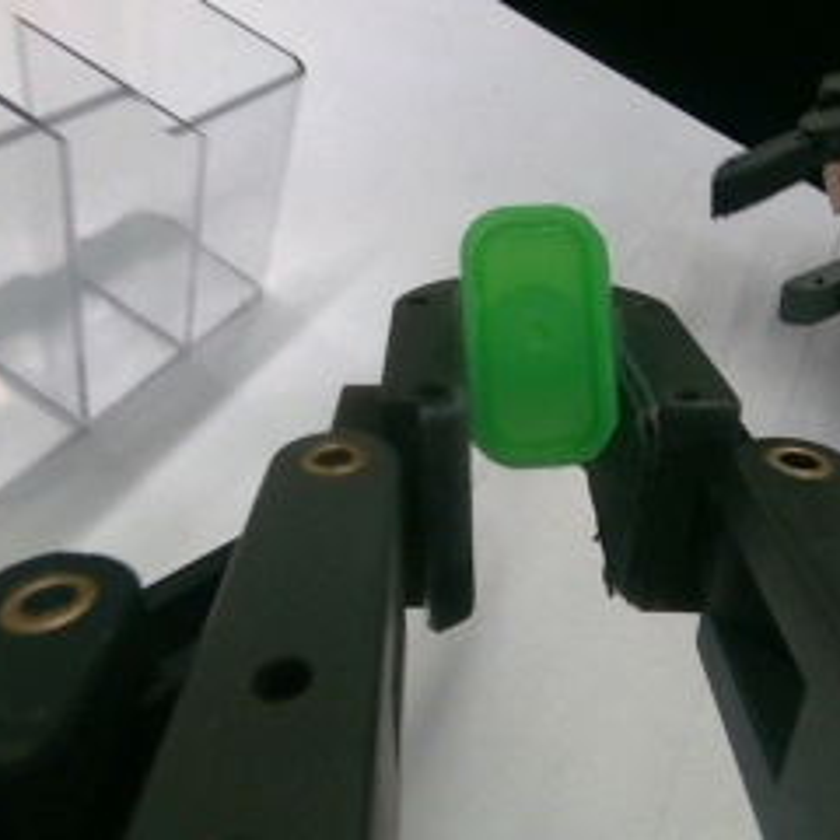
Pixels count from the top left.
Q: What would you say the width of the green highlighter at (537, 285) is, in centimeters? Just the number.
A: 1.8
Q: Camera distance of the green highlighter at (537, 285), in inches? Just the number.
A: 3.5
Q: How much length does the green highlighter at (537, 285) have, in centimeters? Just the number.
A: 3.0
